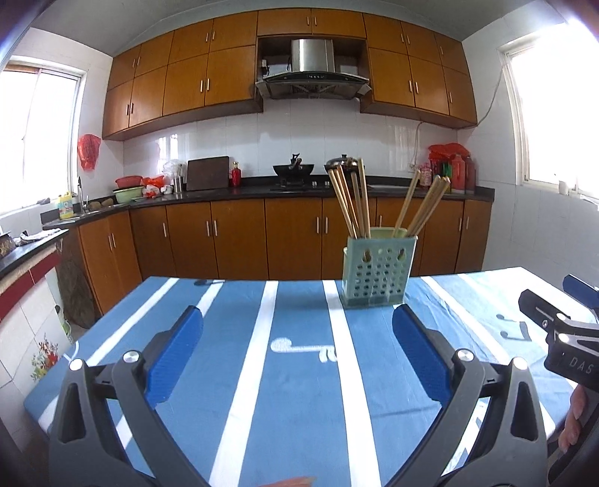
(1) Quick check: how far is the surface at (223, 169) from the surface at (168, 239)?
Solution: 80cm
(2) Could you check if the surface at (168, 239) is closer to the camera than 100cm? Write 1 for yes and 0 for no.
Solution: 0
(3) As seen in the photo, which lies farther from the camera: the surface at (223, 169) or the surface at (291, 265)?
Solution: the surface at (223, 169)
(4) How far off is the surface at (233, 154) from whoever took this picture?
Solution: 196cm
